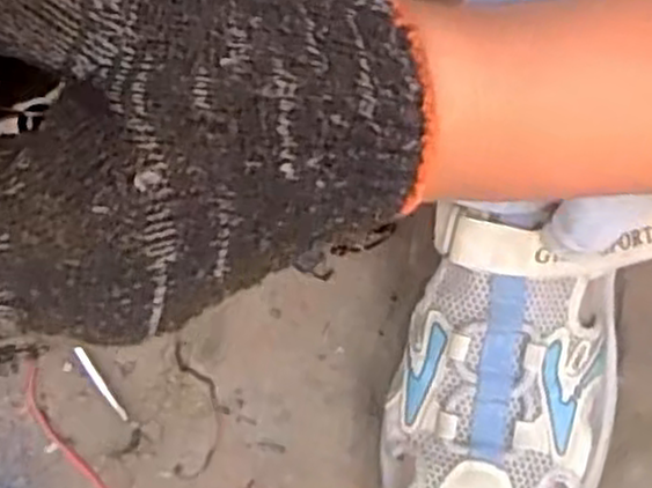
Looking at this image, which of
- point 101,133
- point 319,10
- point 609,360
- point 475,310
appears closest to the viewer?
point 101,133

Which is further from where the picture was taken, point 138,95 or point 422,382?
point 422,382

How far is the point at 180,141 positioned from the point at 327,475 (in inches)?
14.47

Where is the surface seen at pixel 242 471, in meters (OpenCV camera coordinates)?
(-0.046, 0.121, 0.477)

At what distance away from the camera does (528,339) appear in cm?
42.7

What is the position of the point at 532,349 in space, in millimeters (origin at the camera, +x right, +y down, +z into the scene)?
(95, 48, 428)

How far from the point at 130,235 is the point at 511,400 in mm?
321

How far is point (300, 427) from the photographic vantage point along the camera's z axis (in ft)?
1.591

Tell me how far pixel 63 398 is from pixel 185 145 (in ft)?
1.177

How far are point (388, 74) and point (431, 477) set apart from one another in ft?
0.999

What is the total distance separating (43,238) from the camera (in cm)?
13.5

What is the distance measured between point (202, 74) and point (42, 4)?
3.1 centimetres

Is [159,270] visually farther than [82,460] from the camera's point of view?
No

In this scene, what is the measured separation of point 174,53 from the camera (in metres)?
0.147

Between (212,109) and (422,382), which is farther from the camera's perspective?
(422,382)

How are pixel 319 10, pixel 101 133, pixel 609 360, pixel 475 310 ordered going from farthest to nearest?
1. pixel 609 360
2. pixel 475 310
3. pixel 319 10
4. pixel 101 133

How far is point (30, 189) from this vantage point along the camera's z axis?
0.134 metres

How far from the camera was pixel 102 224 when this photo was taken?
0.450 ft

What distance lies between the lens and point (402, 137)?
0.554ft

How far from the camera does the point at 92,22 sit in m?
0.145

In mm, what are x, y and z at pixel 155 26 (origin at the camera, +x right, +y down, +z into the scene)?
(-30, -38, 147)

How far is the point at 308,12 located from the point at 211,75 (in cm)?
2.5

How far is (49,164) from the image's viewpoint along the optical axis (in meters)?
0.135
